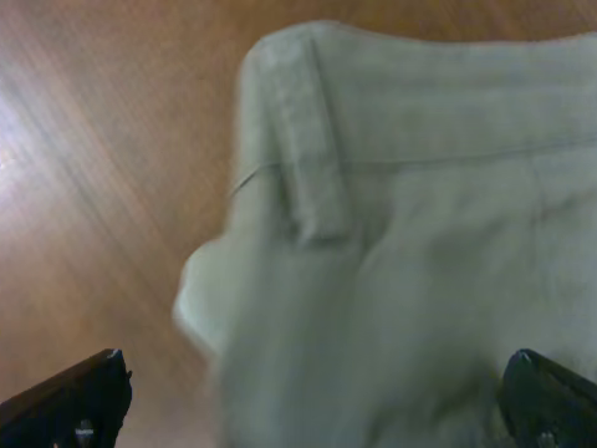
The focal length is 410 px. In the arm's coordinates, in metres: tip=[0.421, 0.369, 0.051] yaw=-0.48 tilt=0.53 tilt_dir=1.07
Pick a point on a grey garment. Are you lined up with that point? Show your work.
Grey garment: pixel (473, 218)
Where the gripper would land: (314, 330)
Offset right in the picture ≈ 0.061 m
Offset up in the picture ≈ 0.042 m
Picture right, in the arm's axes = (cos(yaw), sin(yaw)) = (cos(-0.48), sin(-0.48)) = (0.887, -0.462)
Picture up, in the arm's axes = (-sin(yaw), cos(yaw)) = (0.462, 0.887)
Move = offset right · picture right + offset up · picture up = 0.061 · (0.887, -0.462) + 0.042 · (0.462, 0.887) = (0.074, 0.009) m
New position = tip + move = (0.421, 0.369) + (0.074, 0.009) = (0.495, 0.378) m
Length of the move = √(0.074² + 0.009²) = 0.075 m
Lined up (within 0.02 m)? 0.075 ≥ 0.02, so no
